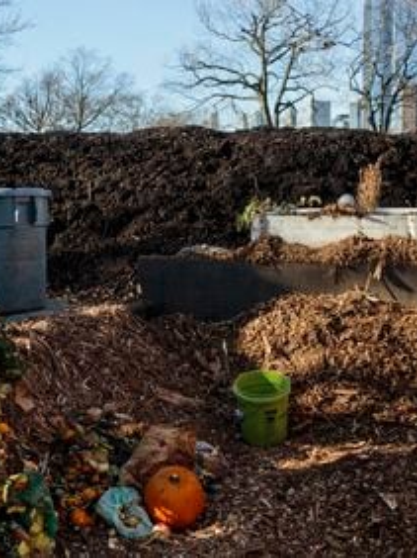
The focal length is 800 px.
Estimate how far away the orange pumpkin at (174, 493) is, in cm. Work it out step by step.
Endpoints: (174, 464), (174, 530)
Real span ~ 31.5 cm
Apparent span = 530 - 464 = 66 px
Distance from the camera = focal length * real span / apparent span = 800 * 31.5 / 66 = 381.8 cm
